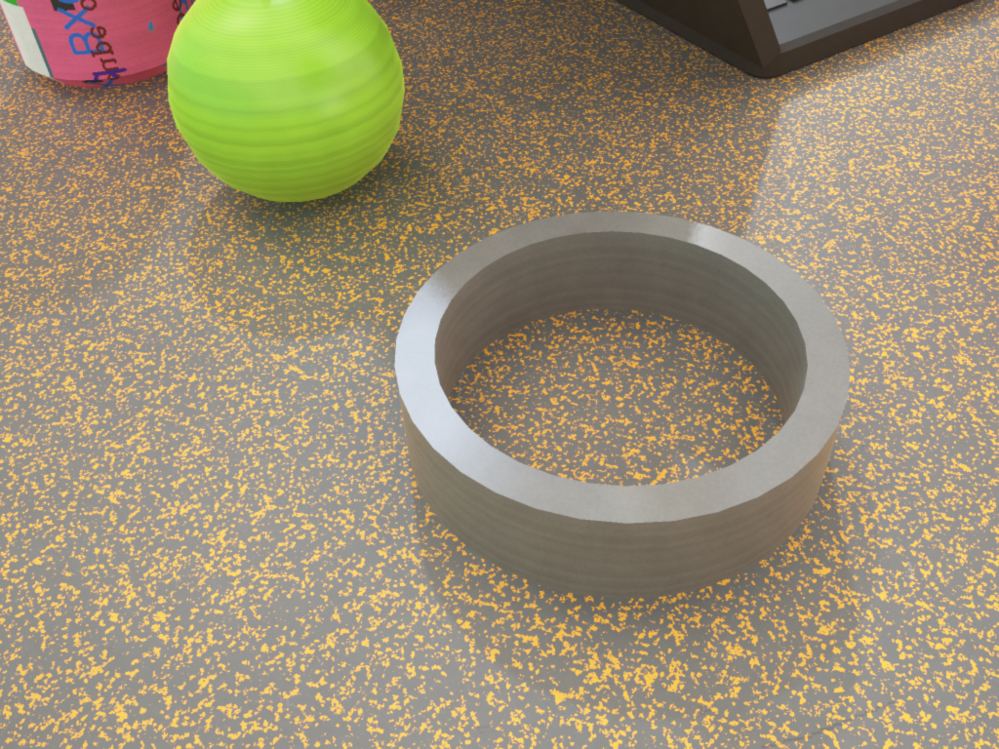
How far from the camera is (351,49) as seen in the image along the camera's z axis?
24.6 centimetres

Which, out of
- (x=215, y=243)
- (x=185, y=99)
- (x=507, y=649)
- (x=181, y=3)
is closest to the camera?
(x=507, y=649)

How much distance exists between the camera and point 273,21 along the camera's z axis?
0.239 meters

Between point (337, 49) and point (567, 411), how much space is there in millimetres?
109

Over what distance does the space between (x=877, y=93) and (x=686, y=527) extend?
0.208 metres

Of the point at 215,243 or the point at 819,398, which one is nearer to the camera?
the point at 819,398

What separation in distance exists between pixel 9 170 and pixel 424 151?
0.130 meters

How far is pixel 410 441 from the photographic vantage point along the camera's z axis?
0.197 m

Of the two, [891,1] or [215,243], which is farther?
[891,1]

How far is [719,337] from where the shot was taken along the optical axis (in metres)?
0.233

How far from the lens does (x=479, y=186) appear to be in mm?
284

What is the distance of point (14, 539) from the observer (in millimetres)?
199

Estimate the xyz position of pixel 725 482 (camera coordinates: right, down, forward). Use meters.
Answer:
(0.040, 0.019, 0.172)

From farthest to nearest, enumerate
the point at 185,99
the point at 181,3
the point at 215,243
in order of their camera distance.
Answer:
the point at 181,3 → the point at 215,243 → the point at 185,99

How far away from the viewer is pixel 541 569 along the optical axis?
182mm

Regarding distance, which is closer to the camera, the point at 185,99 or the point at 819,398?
the point at 819,398

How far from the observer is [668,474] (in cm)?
20.4

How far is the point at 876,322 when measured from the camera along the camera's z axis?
0.235m

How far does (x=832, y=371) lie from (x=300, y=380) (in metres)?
0.119

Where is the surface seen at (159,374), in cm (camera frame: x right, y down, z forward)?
(-8.2, 0.0, 23.2)

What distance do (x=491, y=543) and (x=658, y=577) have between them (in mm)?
32

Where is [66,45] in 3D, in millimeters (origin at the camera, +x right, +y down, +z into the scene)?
(-143, -109, 319)

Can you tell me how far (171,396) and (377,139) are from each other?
88 mm
